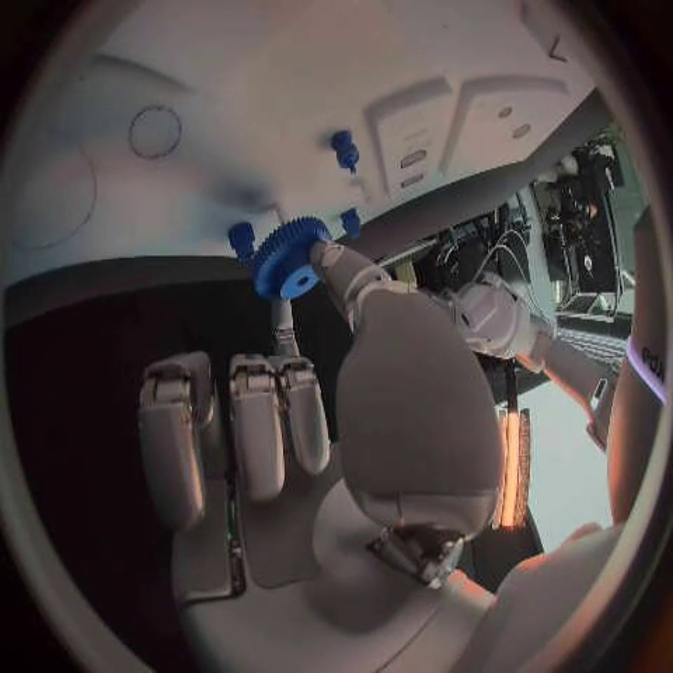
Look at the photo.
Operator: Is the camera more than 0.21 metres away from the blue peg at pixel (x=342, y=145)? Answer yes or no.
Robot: no
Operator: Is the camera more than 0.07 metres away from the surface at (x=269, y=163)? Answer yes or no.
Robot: yes
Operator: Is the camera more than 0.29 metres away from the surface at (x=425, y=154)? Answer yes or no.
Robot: no
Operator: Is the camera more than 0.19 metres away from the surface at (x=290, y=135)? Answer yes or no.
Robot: no
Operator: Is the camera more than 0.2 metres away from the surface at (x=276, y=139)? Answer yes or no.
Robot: no
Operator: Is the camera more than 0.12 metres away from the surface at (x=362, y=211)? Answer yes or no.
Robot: yes
